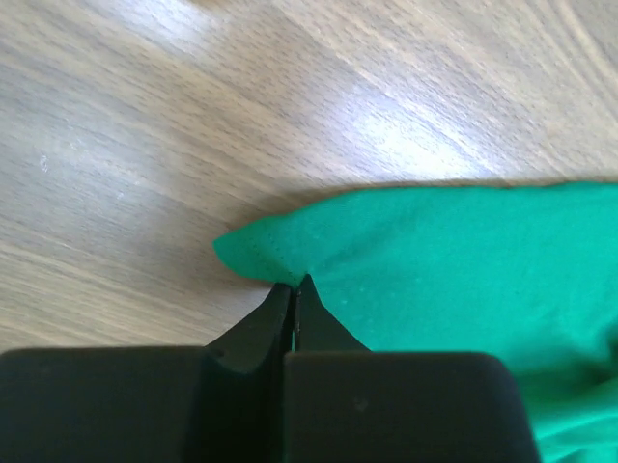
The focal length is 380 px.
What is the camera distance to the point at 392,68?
5.05 inches

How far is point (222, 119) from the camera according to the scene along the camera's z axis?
12.4cm

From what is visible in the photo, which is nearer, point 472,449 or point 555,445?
point 472,449

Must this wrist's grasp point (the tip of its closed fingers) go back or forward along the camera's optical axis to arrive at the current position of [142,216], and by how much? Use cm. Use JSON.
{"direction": "back", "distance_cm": 1.8}

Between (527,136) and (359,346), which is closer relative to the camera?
(359,346)

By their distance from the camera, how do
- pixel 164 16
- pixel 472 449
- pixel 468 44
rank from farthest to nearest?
pixel 468 44 > pixel 164 16 > pixel 472 449

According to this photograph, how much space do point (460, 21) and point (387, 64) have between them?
2.8 centimetres

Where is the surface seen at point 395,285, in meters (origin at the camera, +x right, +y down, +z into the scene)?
(0.036, 0.021, 0.163)

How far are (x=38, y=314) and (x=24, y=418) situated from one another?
13.3cm

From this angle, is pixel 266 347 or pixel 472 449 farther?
pixel 266 347

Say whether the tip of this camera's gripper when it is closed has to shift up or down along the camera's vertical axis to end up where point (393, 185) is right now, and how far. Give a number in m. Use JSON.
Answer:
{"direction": "up", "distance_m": 0.036}

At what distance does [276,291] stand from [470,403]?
9.5 centimetres

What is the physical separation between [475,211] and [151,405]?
0.493ft

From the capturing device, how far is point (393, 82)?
13.0 centimetres

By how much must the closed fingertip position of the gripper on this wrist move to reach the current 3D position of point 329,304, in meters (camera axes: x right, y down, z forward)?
(0.013, 0.012, 0.011)

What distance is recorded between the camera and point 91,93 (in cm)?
11.3

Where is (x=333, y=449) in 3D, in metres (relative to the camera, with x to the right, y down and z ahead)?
(0.002, 0.017, 0.029)

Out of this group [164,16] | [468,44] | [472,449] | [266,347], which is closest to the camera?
[472,449]

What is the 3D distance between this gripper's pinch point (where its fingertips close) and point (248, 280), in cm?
1.9

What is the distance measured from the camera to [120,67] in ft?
0.368

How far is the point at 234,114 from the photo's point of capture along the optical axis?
124 mm

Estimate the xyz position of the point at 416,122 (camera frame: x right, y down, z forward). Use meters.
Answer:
(0.038, -0.042, 0.137)

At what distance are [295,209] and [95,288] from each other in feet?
0.262

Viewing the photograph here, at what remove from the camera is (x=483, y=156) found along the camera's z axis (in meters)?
0.149

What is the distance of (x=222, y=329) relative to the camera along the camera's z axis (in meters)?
0.156

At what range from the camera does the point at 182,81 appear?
0.117 metres

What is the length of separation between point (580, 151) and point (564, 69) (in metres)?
0.037
